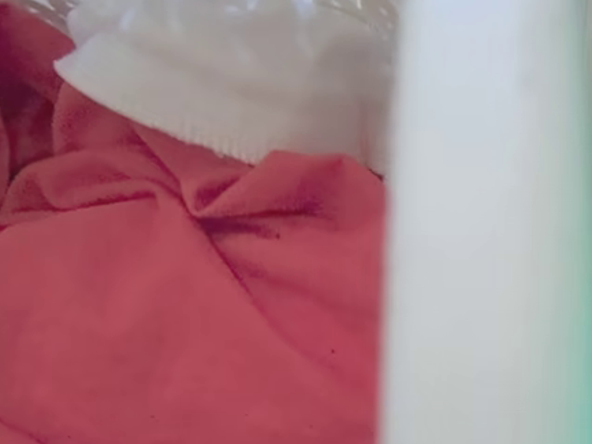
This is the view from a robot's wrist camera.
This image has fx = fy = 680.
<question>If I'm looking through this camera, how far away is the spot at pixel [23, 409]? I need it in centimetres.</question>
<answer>19.2 centimetres</answer>
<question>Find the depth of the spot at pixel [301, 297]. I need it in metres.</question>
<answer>0.182 metres</answer>
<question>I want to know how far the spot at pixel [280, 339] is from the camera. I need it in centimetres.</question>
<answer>17.5 centimetres</answer>
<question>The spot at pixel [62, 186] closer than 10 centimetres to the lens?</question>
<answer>No</answer>
